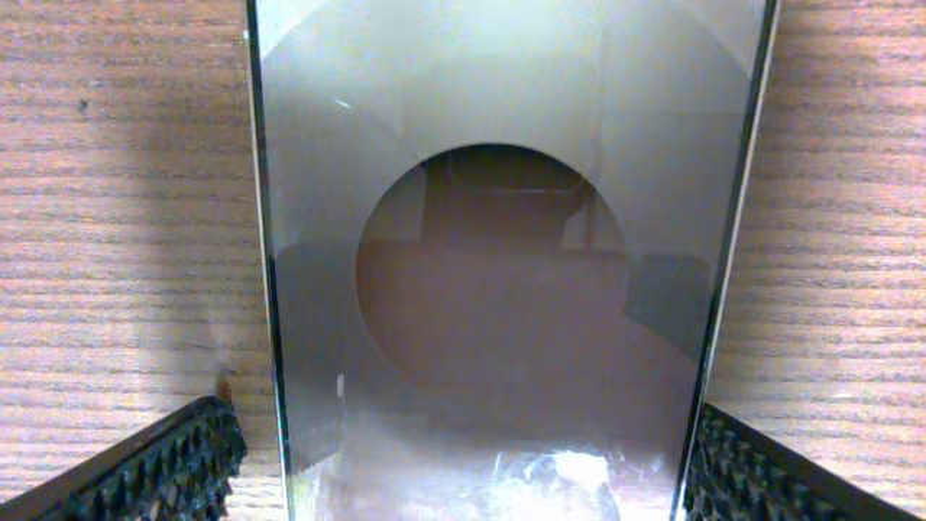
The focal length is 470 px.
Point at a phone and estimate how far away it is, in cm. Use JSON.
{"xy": [502, 142], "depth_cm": 7.7}
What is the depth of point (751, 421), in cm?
9.4
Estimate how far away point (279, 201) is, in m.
0.081
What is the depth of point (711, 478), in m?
0.089
